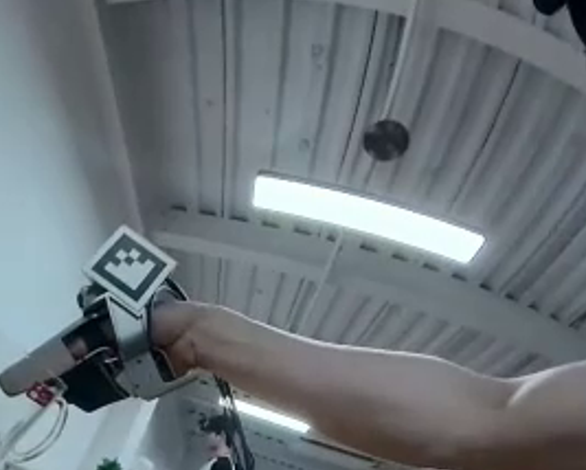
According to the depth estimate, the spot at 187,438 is 3.24 meters from the camera.
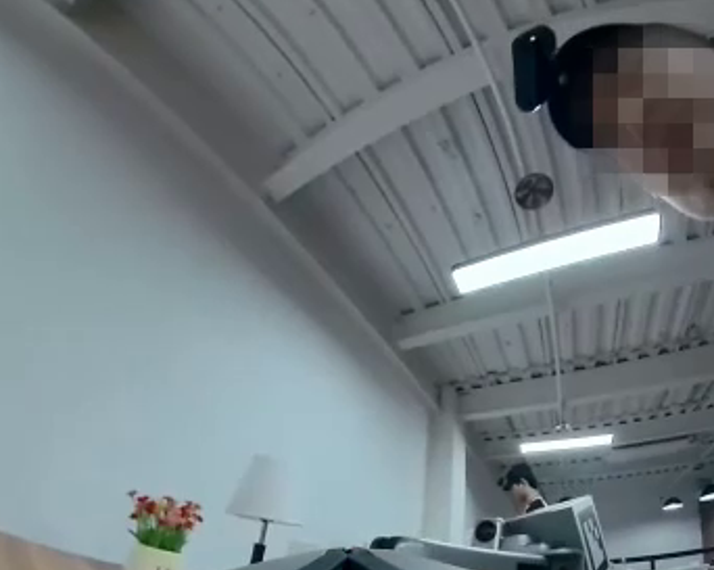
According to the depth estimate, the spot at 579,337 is 2.63 meters from the camera.
